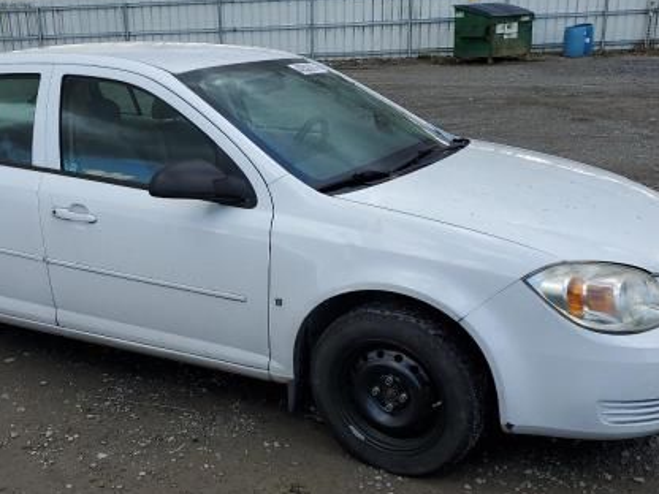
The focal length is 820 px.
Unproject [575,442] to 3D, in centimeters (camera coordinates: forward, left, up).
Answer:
(353, -103, -83)

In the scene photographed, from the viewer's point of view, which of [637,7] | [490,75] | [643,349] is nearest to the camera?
[643,349]

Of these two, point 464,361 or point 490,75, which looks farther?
point 490,75

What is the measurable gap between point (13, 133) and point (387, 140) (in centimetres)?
181

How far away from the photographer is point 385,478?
10.6 ft

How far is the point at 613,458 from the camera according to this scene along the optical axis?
3.38 meters

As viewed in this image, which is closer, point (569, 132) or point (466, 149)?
point (466, 149)

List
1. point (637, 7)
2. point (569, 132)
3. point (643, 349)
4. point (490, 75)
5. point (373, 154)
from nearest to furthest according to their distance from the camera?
point (643, 349)
point (373, 154)
point (569, 132)
point (490, 75)
point (637, 7)

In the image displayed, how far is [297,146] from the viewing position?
3533mm

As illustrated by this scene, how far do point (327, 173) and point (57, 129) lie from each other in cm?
133

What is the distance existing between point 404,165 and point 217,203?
890 millimetres

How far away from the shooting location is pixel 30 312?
13.0 feet

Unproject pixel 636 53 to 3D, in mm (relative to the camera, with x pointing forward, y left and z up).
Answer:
(22470, -7969, 5048)

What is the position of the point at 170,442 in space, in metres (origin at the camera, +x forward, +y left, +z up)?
(3.53, 0.70, -0.86)

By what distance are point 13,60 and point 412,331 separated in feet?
8.10

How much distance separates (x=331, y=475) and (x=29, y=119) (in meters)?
2.19

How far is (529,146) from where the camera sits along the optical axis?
400 inches

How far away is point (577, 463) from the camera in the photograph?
3363 mm

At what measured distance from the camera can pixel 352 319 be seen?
10.4 feet

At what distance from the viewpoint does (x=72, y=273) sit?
374 cm

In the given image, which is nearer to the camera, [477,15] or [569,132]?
[569,132]

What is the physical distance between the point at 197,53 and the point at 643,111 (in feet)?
33.3

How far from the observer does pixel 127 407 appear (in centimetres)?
383
